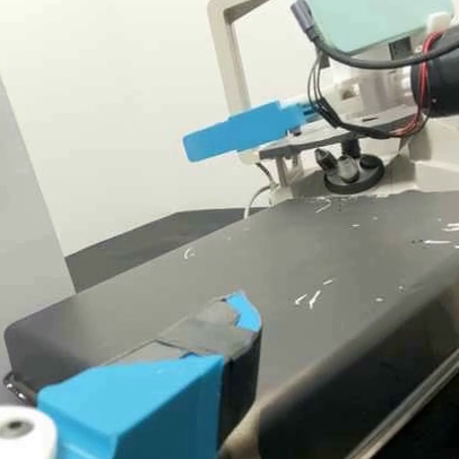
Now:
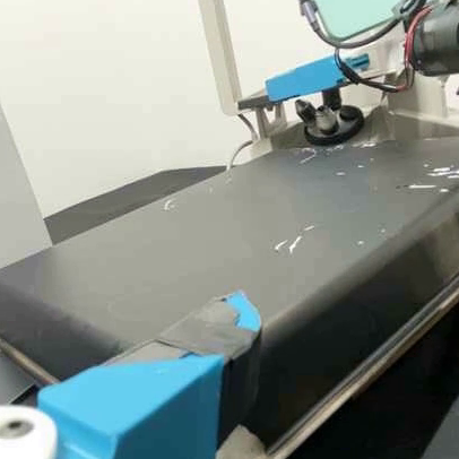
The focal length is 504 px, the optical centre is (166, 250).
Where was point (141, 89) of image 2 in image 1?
[158, 135]
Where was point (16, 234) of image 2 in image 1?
[40, 281]
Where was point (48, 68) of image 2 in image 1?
[69, 116]
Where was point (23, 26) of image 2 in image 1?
[46, 77]
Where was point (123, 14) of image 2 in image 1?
[141, 64]
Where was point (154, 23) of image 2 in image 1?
[170, 72]
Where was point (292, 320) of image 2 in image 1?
[315, 378]
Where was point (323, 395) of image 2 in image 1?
[347, 452]
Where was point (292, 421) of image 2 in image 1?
out of view
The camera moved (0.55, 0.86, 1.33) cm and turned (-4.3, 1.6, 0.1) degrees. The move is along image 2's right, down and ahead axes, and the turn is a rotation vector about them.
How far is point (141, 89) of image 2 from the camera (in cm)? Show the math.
Match in image 1: (158, 135)
Lens distortion: small
With the camera's turn undone = (158, 135) rotated by (4.3, -1.6, -0.1) degrees = (143, 94)
Parallax in y = 94 - 89 = 5 px, too small to triangulate
Depth ~ 147.3 cm
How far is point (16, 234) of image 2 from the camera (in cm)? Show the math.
Match in image 1: (40, 281)
Lens distortion: small
With the camera's turn undone = (40, 281) rotated by (4.3, -1.6, -0.1) degrees = (25, 243)
Parallax in x = 25 - 16 = 9 px, too small to triangulate
Depth ~ 47.6 cm
